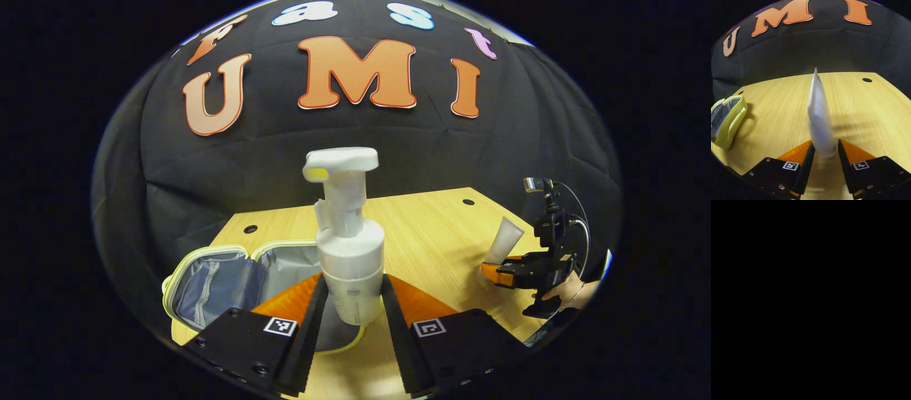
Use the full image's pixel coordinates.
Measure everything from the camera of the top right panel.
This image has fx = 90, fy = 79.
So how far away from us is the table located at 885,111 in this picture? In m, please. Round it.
Approximately 0.20 metres
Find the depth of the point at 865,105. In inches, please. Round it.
Approximately 9 inches
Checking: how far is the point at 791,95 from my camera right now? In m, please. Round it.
Approximately 0.35 metres
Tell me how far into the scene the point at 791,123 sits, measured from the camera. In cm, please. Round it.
Approximately 24 centimetres
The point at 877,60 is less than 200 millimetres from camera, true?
No
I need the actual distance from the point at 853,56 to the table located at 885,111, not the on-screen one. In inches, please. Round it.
Approximately 15 inches
